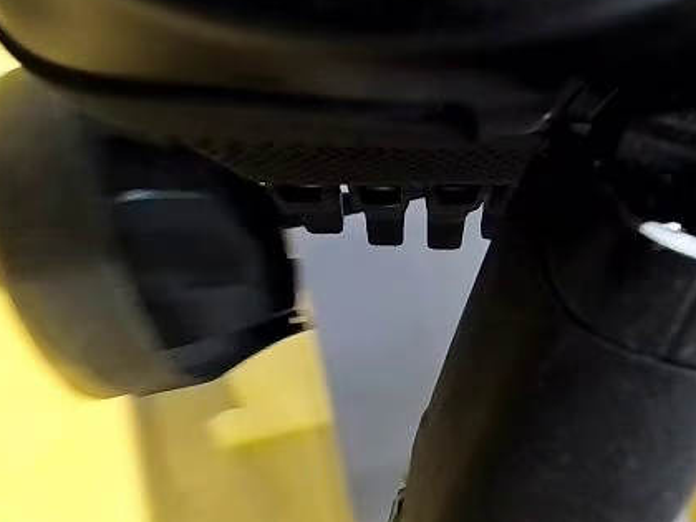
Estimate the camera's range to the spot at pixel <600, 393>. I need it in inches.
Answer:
2.3 inches
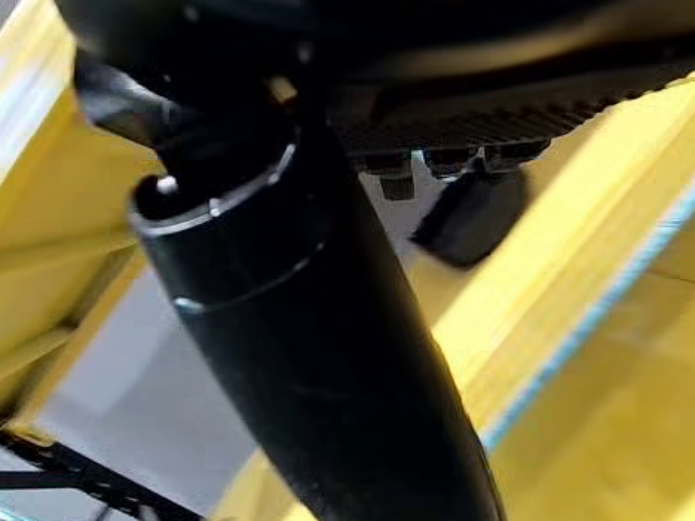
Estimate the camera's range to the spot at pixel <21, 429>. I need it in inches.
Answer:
31.6 inches
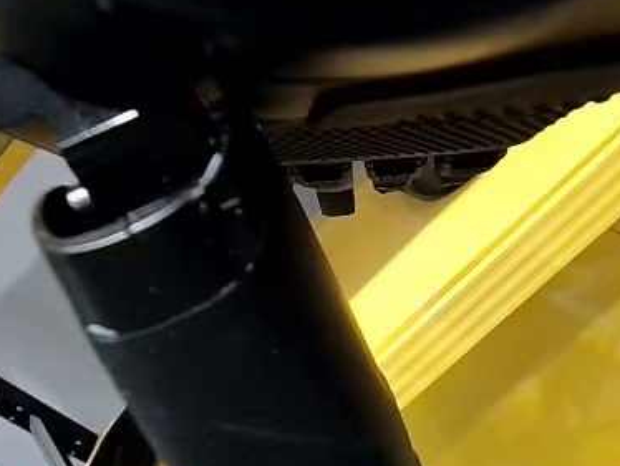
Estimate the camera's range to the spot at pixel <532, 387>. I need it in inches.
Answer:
26.5 inches
